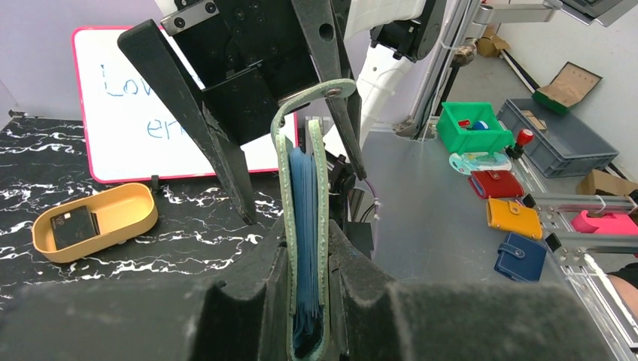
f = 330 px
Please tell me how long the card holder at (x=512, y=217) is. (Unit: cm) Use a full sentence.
The physical length of the card holder at (x=512, y=217) comes to roughly 11.5 cm.
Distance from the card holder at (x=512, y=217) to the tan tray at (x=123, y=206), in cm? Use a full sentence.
The vector from the tan tray at (x=123, y=206) to the card holder at (x=512, y=217) has a length of 80.8 cm.
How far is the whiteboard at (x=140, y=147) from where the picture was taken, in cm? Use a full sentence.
Relative to the camera, the whiteboard at (x=140, y=147) sits at a depth of 65.3 cm.
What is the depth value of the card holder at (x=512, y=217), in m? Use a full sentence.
The range from the camera to the card holder at (x=512, y=217) is 0.700 m.
